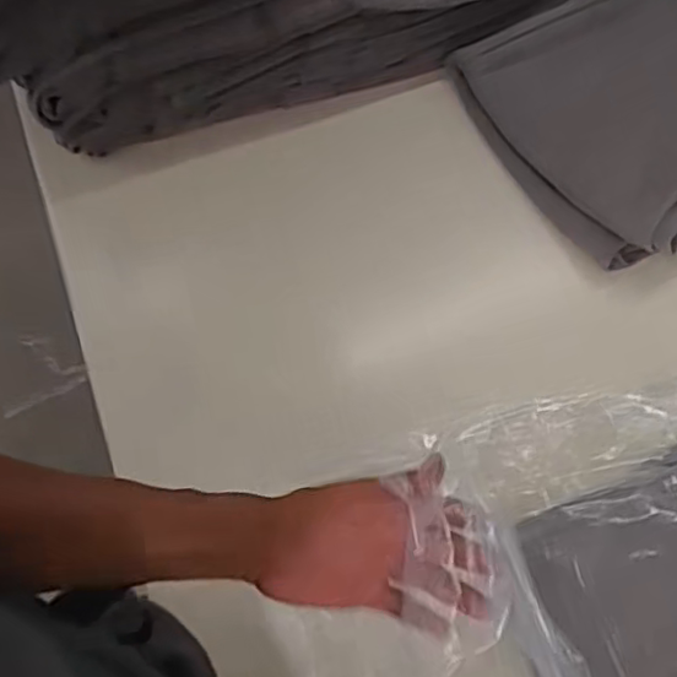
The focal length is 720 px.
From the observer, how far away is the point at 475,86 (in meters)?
0.74

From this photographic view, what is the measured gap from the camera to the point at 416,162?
0.83 m

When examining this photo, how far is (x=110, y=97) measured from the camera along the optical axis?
0.69m

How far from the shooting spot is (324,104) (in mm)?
787

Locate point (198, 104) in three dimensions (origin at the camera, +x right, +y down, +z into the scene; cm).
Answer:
(-13.8, -23.9, 74.6)

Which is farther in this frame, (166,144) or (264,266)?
(264,266)

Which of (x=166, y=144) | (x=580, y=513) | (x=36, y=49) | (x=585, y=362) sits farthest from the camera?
(x=585, y=362)

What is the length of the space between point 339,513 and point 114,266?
0.65 meters

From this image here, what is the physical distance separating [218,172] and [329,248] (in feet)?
0.61

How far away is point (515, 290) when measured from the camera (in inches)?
38.32

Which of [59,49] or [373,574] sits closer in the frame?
[373,574]

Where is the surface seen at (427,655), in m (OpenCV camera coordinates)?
(0.070, 0.236, 0.550)

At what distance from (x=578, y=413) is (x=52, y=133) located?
556mm

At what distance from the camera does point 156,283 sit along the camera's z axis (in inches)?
39.29

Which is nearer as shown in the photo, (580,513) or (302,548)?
(302,548)

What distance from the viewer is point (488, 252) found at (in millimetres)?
943

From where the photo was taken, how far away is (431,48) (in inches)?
30.35

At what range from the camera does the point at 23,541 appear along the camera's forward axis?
0.43 meters

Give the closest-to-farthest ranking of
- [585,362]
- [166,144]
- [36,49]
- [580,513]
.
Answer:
[580,513], [36,49], [166,144], [585,362]

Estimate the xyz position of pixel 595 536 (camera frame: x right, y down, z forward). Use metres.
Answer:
(0.208, 0.158, 0.561)

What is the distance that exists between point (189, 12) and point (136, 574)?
0.48 metres

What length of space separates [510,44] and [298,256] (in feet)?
1.28

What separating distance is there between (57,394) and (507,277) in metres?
0.97
